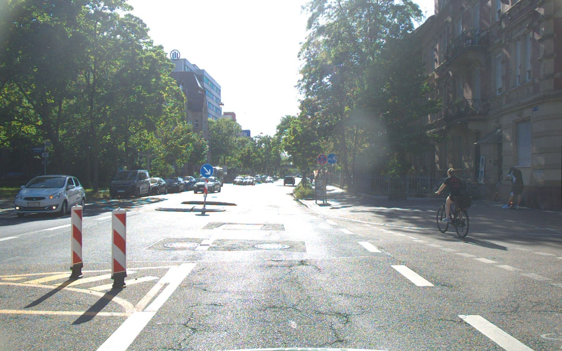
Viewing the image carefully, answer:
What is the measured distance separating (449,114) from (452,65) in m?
3.01

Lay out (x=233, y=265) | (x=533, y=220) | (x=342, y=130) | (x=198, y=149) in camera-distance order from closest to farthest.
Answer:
(x=233, y=265) < (x=533, y=220) < (x=342, y=130) < (x=198, y=149)

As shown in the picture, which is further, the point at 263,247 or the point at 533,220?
the point at 533,220

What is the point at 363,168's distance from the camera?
110 ft

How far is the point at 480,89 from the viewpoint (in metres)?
26.4

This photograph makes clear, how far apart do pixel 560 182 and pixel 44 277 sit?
18.5m

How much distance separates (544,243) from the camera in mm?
10920

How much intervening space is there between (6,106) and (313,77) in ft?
91.8

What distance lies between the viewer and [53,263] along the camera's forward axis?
815 centimetres

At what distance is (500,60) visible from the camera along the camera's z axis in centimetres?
2423

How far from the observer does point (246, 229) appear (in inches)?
532

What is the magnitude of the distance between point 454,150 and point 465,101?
3489 mm

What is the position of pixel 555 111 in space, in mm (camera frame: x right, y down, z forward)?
(10701, -2291, 18709)

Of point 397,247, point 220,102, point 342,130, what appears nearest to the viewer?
point 397,247

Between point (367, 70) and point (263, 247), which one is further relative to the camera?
point (367, 70)

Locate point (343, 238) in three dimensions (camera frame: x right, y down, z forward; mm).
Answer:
(1417, 1548, 11576)

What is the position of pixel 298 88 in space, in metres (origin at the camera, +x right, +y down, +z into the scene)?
(1.26, -7.93, 46.58)

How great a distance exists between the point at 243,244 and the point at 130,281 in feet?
12.9

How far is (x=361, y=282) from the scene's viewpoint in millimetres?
6876

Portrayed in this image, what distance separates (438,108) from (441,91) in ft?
19.6

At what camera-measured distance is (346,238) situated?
1151 cm

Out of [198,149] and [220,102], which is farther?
[198,149]

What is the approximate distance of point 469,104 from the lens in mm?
28290
